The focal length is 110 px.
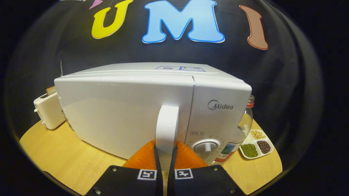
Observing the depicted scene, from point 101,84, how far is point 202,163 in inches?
5.76

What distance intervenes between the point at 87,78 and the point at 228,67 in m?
0.46

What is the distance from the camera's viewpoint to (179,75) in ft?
0.36

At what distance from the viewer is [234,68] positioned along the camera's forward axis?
1.281ft

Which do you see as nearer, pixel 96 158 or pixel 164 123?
pixel 164 123

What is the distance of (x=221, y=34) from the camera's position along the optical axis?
0.34 meters

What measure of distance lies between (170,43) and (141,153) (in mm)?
447

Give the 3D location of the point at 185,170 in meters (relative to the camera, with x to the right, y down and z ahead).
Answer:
(0.010, 0.065, 0.066)

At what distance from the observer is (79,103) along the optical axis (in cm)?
13.2

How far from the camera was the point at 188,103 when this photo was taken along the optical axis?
0.11 metres

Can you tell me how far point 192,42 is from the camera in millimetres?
382

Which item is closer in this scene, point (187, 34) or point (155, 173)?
point (155, 173)

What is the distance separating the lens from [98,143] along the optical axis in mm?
189

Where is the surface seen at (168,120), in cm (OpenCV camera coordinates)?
(-0.5, 2.3, 9.9)

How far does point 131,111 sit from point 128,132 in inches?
1.74

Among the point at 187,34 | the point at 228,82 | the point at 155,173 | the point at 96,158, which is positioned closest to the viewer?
the point at 155,173

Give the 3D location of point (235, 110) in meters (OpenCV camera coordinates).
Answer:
(0.067, 0.015, 0.105)

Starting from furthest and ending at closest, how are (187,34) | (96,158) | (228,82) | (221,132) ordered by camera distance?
(187,34), (96,158), (221,132), (228,82)

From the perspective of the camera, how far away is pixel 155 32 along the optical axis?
0.39m

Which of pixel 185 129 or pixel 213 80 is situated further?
pixel 185 129

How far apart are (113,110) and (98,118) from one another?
4.9cm

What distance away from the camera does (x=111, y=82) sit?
105mm

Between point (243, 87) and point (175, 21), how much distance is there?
17.57 inches
